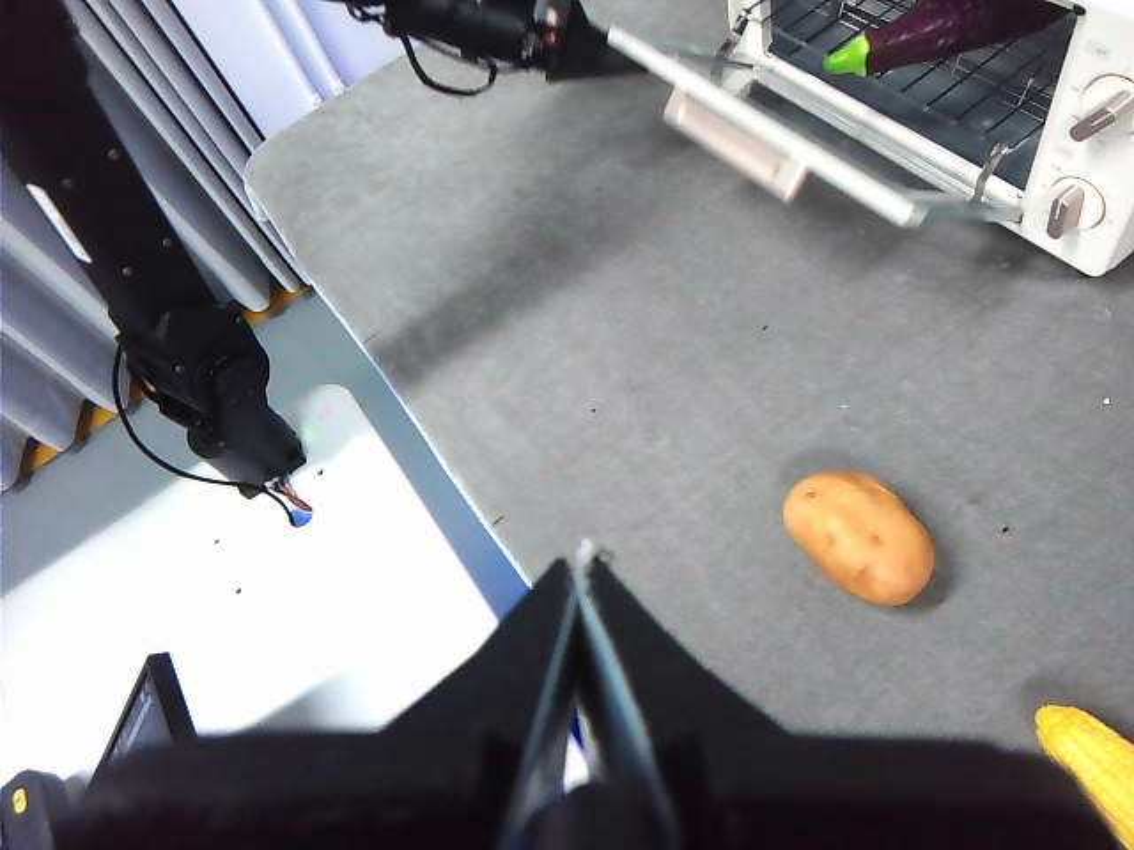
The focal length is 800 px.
- the potato @ column 847, row 521 depth: 18.1in
- the potato @ column 847, row 521 grasp width: 2.3in
- physical length of the potato @ column 847, row 521: 3.4in
